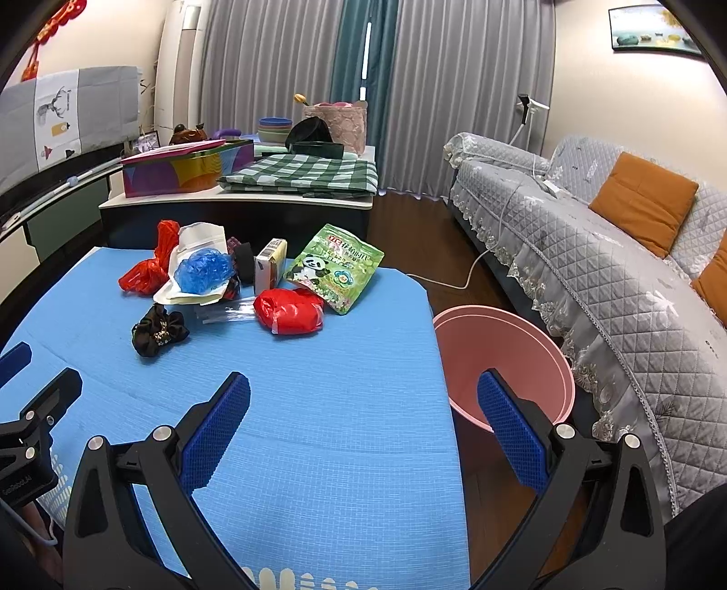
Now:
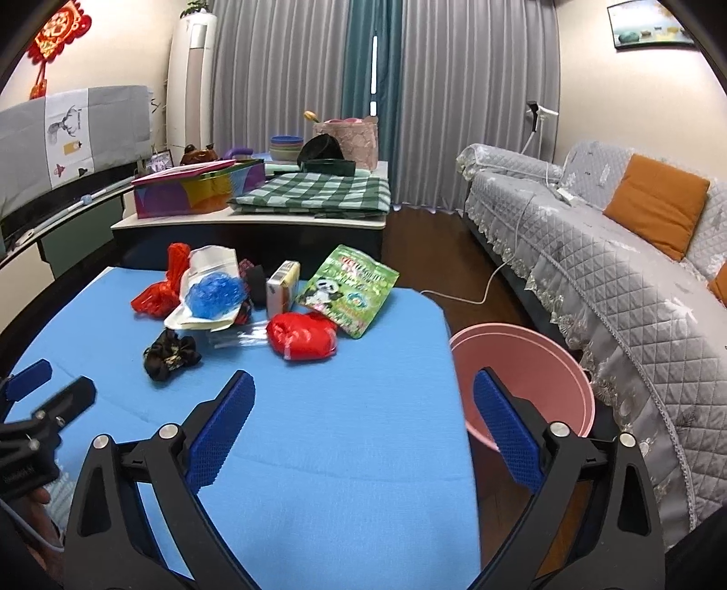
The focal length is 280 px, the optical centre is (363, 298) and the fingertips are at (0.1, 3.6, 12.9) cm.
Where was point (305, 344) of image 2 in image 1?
[293, 319]
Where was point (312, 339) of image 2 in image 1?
[299, 314]
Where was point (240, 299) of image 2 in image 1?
[228, 275]
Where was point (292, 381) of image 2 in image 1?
[279, 355]
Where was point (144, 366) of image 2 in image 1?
[133, 342]
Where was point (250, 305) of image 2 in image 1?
[238, 281]
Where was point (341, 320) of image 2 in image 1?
[328, 296]
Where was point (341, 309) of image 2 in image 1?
[327, 285]
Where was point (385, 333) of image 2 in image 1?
[371, 311]
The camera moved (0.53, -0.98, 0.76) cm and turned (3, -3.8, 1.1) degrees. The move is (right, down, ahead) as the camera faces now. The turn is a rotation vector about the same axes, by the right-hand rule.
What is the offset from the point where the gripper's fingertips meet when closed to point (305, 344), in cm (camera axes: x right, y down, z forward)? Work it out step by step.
Match in image 1: (293, 319)
Lens distortion: small
Without the rotation = (293, 319) rotated by (-3, 3.8, -1.1) degrees = (313, 335)
Disparity in y = 335 - 344 = -9 px, too small to triangulate
Depth ≈ 29.1 cm
Right of the camera = (x - centre x) · depth / focal length = (305 - 363) · 29.1 / 280 = -6.0 cm
Down from the camera = (y - centre y) · depth / focal length = (344 - 298) · 29.1 / 280 = 4.8 cm
Offset = (right, down, depth) - fingertips = (-6.0, 4.8, 29.1) - (0.1, 3.6, 12.9) = (-6.1, 1.2, 16.2) cm
Between the fingers? no
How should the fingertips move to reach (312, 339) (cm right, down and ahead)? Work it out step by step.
Match in image 1: (299, 314)
Lens distortion: small
Without the rotation = (299, 314) rotated by (-3, 3.8, -1.1) degrees = (318, 330)
Disparity in y = 330 - 339 = -9 px, too small to triangulate
Depth ≈ 29.6 cm
Right of the camera = (x - centre x) · depth / focal length = (312 - 363) · 29.6 / 280 = -5.4 cm
Down from the camera = (y - centre y) · depth / focal length = (339 - 298) · 29.6 / 280 = 4.3 cm
Offset = (right, down, depth) - fingertips = (-5.4, 4.3, 29.6) - (0.1, 3.6, 12.9) = (-5.5, 0.7, 16.7) cm
Between the fingers? no
